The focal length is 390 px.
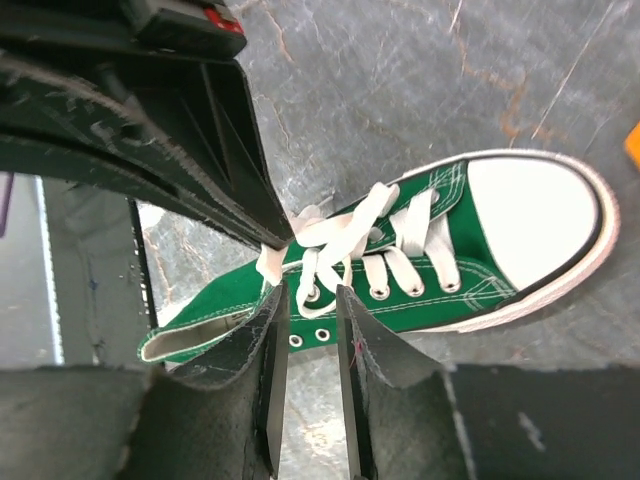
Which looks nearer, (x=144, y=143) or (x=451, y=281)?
(x=144, y=143)

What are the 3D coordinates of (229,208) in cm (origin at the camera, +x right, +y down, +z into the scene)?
(-3.4, -1.2, 15.0)

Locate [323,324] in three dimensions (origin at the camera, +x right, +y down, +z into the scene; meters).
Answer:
(0.003, 0.046, 0.214)

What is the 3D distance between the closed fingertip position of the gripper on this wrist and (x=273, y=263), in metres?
0.03

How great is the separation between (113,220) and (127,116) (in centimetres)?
28.7

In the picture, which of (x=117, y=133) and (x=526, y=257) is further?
(x=526, y=257)

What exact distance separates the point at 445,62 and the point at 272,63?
13.5cm

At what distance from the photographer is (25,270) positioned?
0.41 meters

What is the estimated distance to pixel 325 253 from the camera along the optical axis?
0.627 feet

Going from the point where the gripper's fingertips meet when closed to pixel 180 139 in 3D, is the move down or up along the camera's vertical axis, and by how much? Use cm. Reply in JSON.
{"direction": "up", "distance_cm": 5.8}

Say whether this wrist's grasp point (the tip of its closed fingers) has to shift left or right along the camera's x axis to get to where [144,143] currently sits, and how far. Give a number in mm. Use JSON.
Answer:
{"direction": "left", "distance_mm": 53}

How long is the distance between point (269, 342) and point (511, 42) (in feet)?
0.77

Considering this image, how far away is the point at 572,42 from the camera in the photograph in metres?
0.22

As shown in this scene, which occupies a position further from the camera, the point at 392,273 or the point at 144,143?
the point at 392,273

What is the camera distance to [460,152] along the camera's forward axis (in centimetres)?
23.8

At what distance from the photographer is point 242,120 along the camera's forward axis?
16.9 cm

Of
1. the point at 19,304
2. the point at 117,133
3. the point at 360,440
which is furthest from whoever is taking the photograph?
the point at 19,304

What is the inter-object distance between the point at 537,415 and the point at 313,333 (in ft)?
0.64

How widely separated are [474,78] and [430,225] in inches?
4.33

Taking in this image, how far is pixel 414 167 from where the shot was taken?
0.25 meters

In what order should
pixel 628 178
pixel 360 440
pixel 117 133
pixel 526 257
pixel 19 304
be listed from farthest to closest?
pixel 19 304 > pixel 628 178 > pixel 526 257 > pixel 117 133 > pixel 360 440

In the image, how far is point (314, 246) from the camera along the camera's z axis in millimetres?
201

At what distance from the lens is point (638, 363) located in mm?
189

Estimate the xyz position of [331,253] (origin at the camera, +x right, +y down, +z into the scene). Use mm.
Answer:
(6, 6, 188)

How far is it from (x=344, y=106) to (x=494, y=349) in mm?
185

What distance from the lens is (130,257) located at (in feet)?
1.15

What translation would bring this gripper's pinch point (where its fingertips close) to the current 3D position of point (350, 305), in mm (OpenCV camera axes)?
(12, -1, -27)
